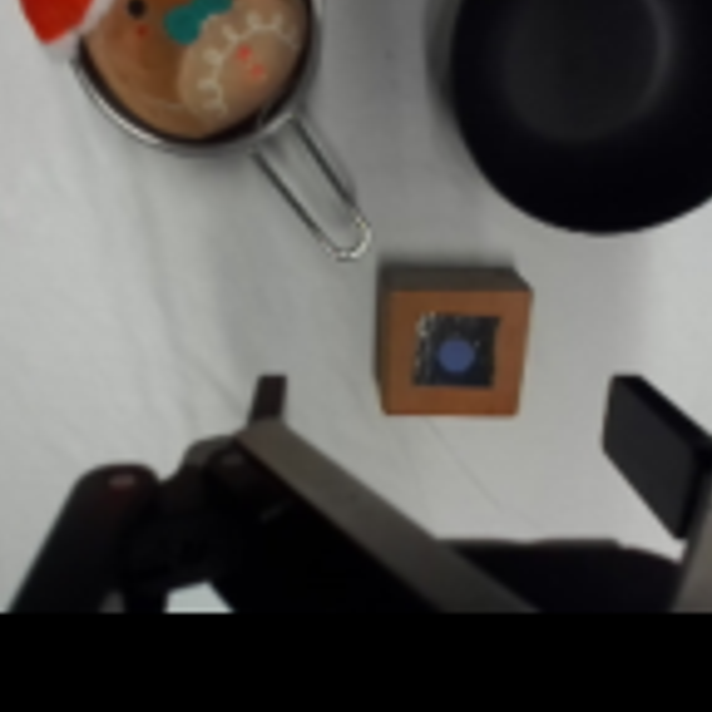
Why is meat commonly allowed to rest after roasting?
Resting helps the meat retain its juices when it is carved.
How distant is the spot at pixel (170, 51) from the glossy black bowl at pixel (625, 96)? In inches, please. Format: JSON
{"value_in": 10.2}
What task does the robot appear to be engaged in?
The gripper appears to be positioned to pick up an object from the white surface.
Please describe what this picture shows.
The picture shows an open dark gripper near a wooden block on a white surface, with a round black vessel and a metal-rimmed item with a wire handle holding a brown festive-looking object.
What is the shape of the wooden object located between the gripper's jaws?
It is shaped like a cube.
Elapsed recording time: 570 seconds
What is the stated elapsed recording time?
570 seconds
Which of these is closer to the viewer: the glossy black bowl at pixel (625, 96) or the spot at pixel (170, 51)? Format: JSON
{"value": "spot at pixel (170, 51)"}
